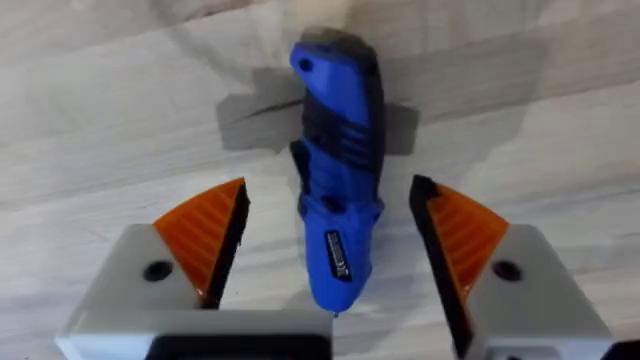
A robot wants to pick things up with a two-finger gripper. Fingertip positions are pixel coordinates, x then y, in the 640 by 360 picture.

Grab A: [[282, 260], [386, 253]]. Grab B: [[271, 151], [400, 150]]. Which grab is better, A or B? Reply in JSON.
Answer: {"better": "B", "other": "off_balance"}

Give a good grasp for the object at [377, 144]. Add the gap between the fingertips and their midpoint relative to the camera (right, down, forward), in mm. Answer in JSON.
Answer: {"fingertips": [[281, 190], [397, 184]], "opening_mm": 78, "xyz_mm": [10, 9, 245]}

